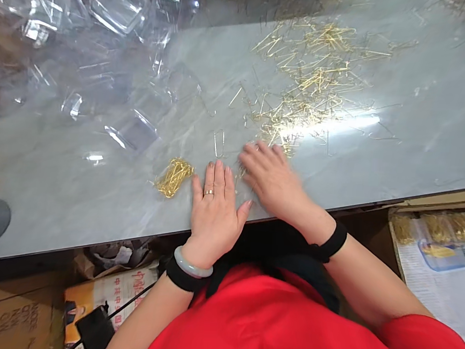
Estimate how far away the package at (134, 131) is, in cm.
40.3
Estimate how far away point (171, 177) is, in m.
0.373
